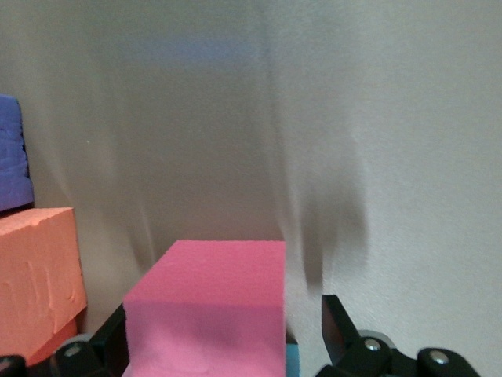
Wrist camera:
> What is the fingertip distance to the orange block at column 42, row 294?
Approx. 0.095 meters
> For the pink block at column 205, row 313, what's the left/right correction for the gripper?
Left by 0.007 meters
